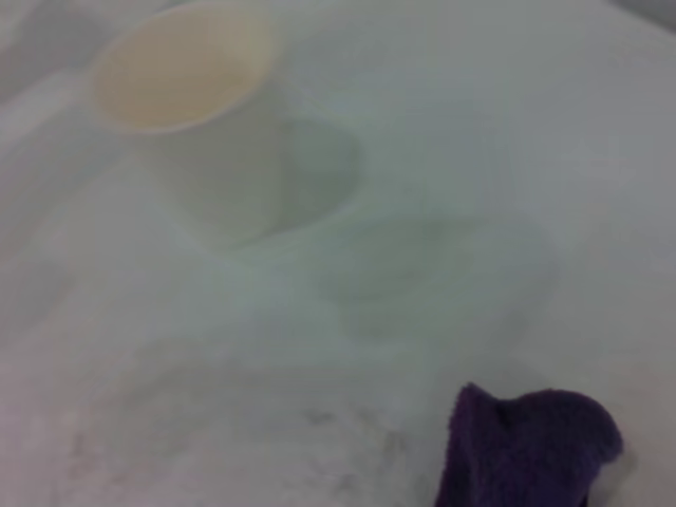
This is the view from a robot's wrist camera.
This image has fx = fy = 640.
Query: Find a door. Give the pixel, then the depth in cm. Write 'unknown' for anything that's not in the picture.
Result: unknown
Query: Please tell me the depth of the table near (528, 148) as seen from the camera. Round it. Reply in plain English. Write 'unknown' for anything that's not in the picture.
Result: It's about 31 cm away.
